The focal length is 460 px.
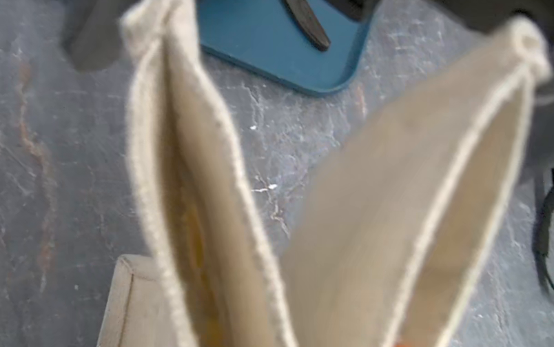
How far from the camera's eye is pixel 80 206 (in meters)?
0.319

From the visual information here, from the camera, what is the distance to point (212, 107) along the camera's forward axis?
6.6 centimetres

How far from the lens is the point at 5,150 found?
1.069ft

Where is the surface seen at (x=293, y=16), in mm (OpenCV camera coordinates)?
(12, -123, 414)

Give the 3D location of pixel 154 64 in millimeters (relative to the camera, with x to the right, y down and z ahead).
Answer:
(-18, -15, 69)

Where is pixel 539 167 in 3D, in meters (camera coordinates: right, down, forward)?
(0.053, -0.001, 0.099)

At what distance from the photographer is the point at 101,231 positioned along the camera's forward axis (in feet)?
1.033

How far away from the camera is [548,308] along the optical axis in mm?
354

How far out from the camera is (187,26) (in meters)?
0.070

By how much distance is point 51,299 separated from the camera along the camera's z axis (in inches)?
11.45

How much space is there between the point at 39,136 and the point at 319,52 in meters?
0.232

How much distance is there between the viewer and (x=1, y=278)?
29.0 centimetres

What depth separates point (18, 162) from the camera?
0.324 m
